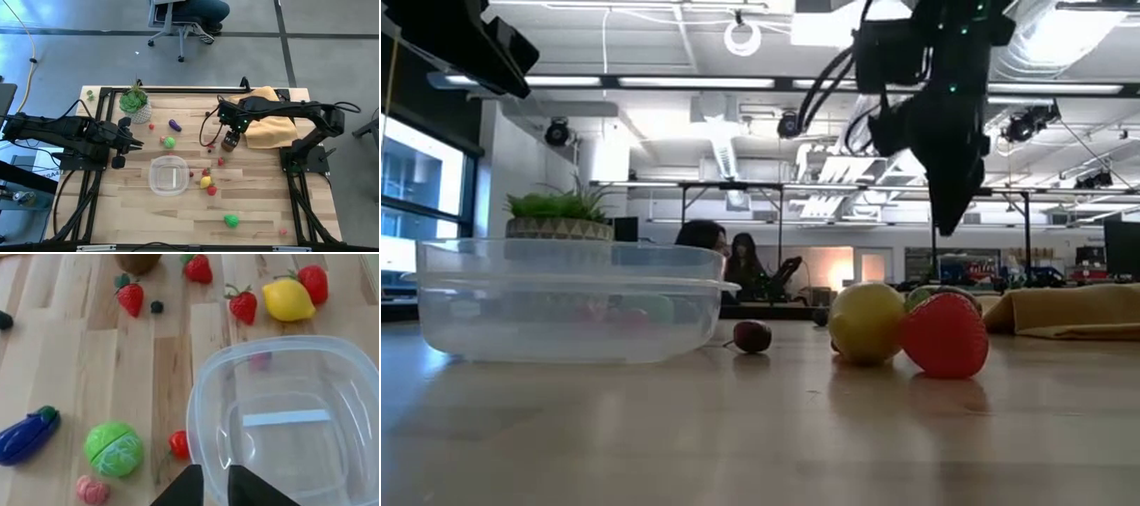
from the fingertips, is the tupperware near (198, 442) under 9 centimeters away No
